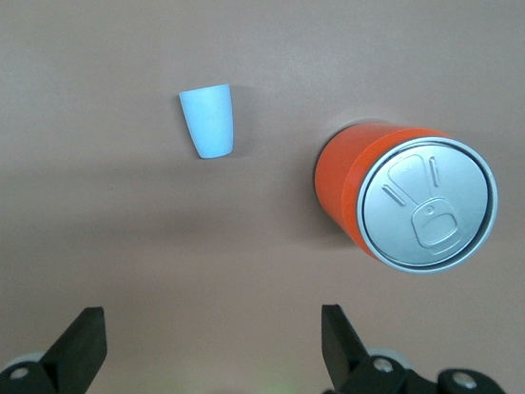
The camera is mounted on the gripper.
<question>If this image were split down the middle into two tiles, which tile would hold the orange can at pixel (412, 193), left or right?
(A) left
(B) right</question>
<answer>(B) right</answer>
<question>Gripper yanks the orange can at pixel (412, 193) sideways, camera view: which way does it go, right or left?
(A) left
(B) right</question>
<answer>(A) left</answer>
